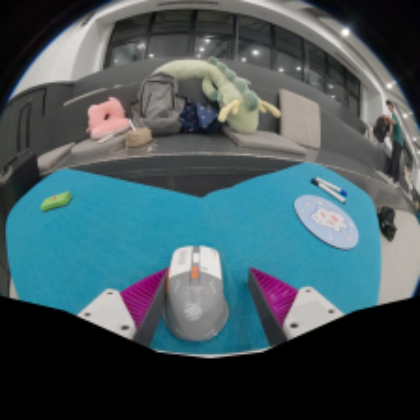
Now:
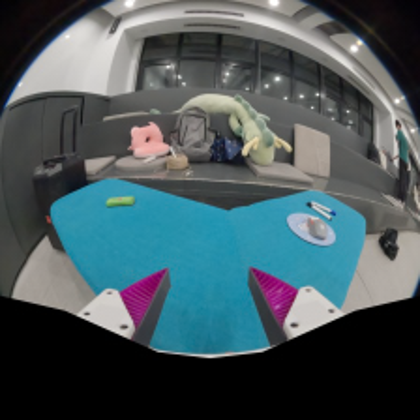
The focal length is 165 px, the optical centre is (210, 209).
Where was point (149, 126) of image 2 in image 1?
[108, 102]
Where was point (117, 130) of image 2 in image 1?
[76, 113]
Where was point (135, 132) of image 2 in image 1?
[93, 110]
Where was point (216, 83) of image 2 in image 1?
[189, 55]
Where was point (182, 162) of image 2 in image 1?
[144, 136]
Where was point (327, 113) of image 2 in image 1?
[311, 85]
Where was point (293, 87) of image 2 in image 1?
[274, 60]
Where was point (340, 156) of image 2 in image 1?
[330, 127]
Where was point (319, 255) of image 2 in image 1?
[348, 269]
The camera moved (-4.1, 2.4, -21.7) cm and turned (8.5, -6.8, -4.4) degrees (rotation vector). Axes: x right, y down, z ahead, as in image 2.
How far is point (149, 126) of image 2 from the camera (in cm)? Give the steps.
Match in image 1: (108, 102)
Lens distortion: too large to triangulate
Estimated depth ≈ 114.9 cm
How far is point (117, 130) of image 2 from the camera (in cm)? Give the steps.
Match in image 1: (76, 113)
Lens distortion: too large to triangulate
Estimated depth ≈ 116.5 cm
